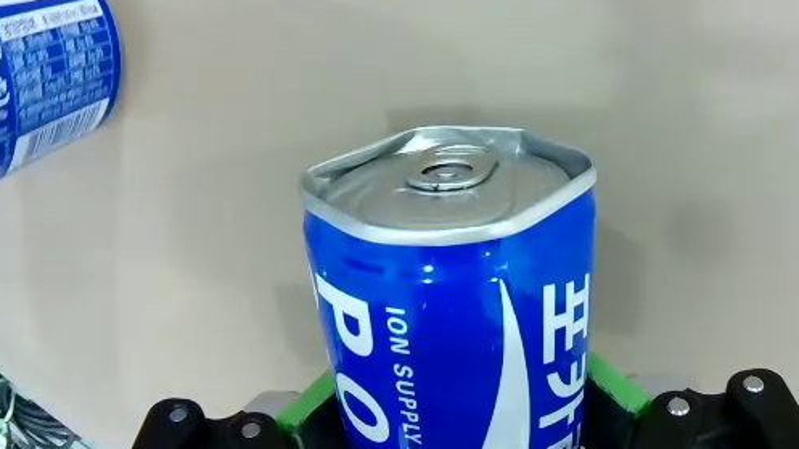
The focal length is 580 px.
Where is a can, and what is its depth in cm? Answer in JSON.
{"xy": [450, 234], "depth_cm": 7.8}
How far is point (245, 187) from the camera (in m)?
0.152
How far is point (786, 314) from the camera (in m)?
0.142
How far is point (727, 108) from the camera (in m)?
0.127
